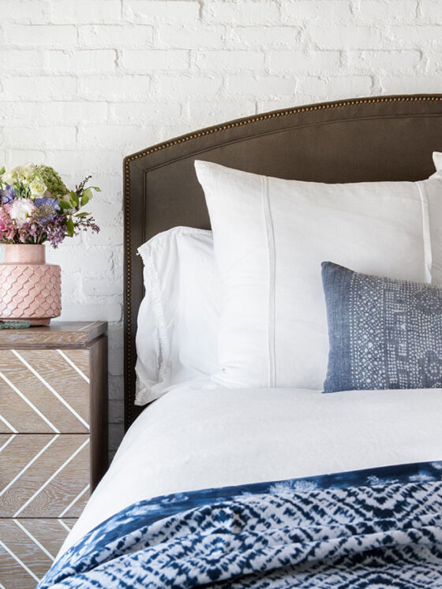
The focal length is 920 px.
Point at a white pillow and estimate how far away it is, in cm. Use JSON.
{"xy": [292, 260], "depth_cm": 238.0}
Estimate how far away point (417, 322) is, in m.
2.199
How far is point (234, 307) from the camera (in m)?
2.413
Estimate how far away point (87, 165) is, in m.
2.924
